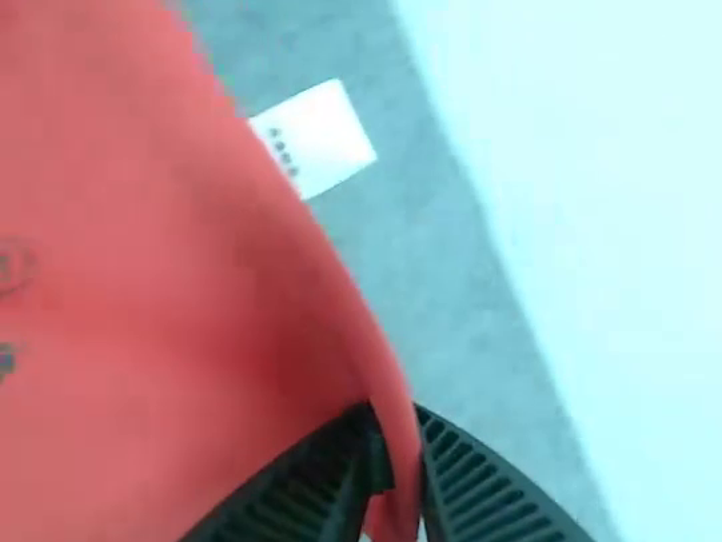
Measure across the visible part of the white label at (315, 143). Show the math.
Real size: about 4.4 cm
Opposite edges: (292, 96), (336, 184)
Apparent size = sqrt((336 - 292)^2 + (184 - 96)^2) = 98 px
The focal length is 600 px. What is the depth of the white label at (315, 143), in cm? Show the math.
Distance = focal length * real size / apparent size = 600 * 4.4 / 98 = 26.9 cm
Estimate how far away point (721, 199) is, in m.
0.310
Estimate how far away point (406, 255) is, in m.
0.330
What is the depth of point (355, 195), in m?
0.302
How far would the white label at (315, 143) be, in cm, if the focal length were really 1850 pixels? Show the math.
Distance = focal length * real size / apparent size = 1850 * 4.4 / 98 = 83.1 cm
